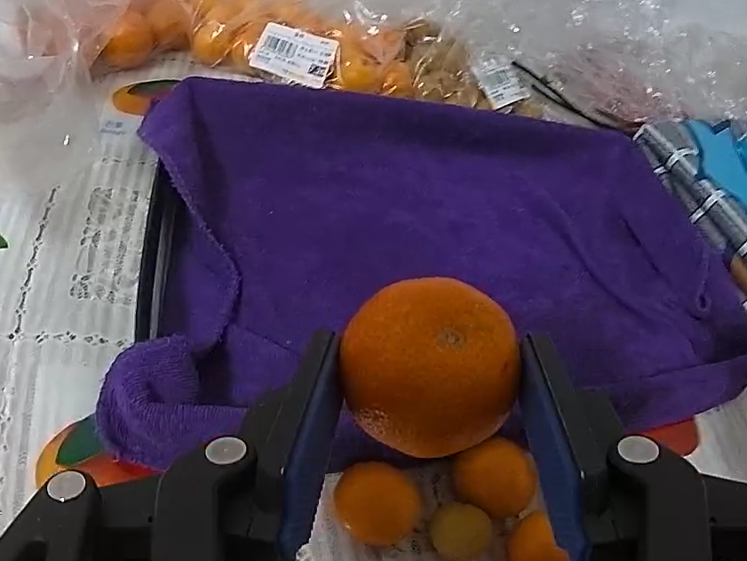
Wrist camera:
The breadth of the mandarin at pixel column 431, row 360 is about 3.6 centimeters.
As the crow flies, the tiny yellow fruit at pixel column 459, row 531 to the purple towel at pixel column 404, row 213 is 17.9 centimeters.
